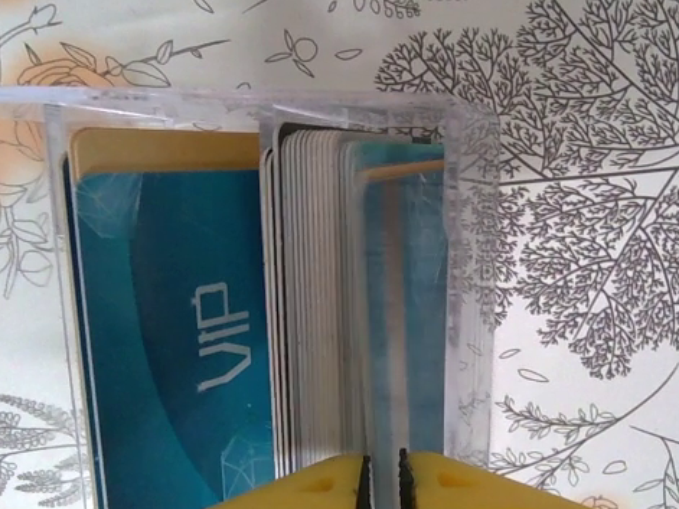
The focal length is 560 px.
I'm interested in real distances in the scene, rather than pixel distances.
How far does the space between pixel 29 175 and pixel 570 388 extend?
6.18 inches

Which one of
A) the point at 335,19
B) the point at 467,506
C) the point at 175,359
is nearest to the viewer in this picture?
the point at 467,506

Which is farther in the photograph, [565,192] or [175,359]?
[565,192]

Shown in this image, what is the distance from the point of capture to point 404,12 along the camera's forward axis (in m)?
0.140

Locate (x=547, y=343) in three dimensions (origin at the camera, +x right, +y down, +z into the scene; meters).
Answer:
(0.058, 0.025, 0.152)

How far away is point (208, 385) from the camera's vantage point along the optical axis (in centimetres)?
10.4

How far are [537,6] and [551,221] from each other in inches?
2.15

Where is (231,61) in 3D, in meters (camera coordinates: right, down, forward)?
(-0.027, -0.049, 0.144)

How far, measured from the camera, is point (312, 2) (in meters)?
0.141

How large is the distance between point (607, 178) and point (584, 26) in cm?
3.9

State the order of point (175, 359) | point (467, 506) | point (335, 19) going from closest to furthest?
point (467, 506)
point (175, 359)
point (335, 19)

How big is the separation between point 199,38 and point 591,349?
0.436 ft

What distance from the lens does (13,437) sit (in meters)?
0.164

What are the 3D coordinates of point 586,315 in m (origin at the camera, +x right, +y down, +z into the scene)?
(0.068, 0.017, 0.150)

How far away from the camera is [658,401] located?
6.05 inches

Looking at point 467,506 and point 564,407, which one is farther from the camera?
point 564,407

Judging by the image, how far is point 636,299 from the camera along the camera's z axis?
149mm

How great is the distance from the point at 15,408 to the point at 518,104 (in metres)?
0.161

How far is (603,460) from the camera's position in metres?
0.157

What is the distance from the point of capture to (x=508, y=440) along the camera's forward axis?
0.158 m

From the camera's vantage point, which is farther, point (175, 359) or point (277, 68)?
point (277, 68)

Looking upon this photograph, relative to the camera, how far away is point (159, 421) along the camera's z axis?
100mm
